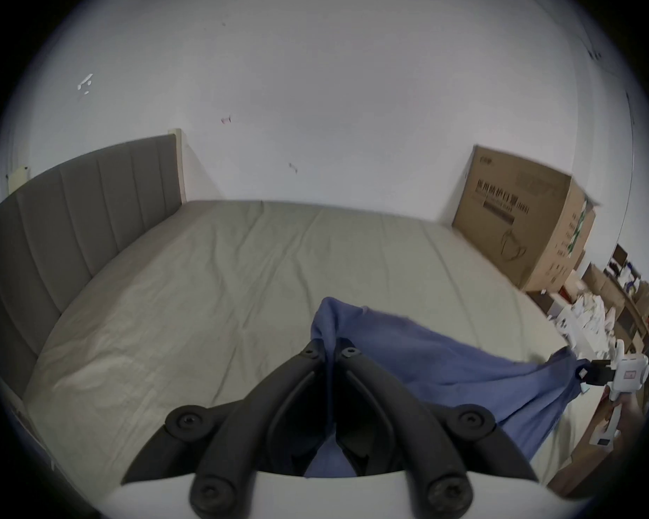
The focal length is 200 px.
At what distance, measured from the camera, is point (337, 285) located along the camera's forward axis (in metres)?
0.458

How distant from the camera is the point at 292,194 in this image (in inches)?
36.39

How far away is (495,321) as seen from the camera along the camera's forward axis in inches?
15.25

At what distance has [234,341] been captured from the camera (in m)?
0.300

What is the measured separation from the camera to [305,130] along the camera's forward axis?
0.766 metres

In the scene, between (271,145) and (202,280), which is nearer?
(202,280)

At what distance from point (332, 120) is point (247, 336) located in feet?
2.885

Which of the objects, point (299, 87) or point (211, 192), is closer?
point (299, 87)

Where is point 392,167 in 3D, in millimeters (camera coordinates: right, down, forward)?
(330, -446, 865)

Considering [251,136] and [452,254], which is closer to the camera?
[452,254]

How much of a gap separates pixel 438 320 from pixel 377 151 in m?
0.776

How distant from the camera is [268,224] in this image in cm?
69.5

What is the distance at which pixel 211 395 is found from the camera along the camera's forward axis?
214 millimetres

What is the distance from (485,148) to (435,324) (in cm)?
98.6

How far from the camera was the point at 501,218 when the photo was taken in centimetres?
65.1

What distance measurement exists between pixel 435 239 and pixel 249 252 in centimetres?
74.0

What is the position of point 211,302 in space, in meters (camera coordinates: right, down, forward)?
(-0.230, 0.088, 0.361)

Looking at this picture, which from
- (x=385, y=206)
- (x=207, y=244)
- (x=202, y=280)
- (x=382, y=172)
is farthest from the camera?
(x=385, y=206)

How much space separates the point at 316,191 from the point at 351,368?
3.037 feet

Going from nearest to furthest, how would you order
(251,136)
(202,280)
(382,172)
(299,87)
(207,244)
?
(202,280) < (207,244) < (299,87) < (251,136) < (382,172)

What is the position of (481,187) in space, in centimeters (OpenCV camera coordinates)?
(80.6, -37.2, 77.5)

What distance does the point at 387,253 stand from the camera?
61.6 centimetres

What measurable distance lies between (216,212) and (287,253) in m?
0.452
